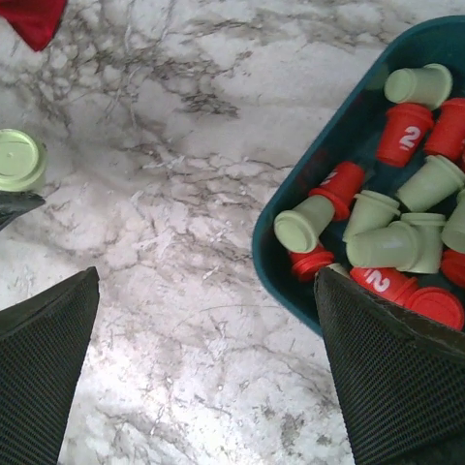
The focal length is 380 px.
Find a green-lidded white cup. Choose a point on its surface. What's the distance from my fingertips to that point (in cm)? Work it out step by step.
Where the fingertips would meet: at (197, 280), depth ≈ 14.9 cm
Green-lidded white cup: at (9, 159), depth ≈ 20.5 cm
Ahead = object depth - fingertip depth = 20.5 - 14.9 = 5.6 cm
Right of the fingertips ≈ -10.5 cm
Down from the fingertips ≈ -5.9 cm
Total distance = sqrt(ahead^2 + right^2 + down^2) = sqrt(5.6^2 + (-10.5)^2 + (-5.9)^2) = 13.3 cm
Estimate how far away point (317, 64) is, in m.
0.36
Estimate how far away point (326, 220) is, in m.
0.29
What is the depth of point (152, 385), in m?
0.35
